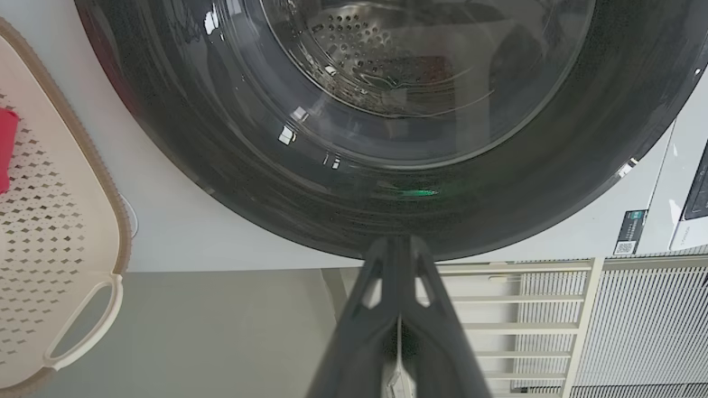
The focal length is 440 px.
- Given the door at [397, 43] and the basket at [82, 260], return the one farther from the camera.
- The basket.
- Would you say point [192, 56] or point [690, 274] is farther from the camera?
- Point [690, 274].
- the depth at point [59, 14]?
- 38.5 cm.
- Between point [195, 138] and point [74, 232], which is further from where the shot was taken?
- Point [74, 232].
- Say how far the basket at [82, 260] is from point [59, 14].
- 24.1 cm.
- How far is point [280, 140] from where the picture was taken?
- 41.5 cm.
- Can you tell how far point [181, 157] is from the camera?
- 41.0 cm.
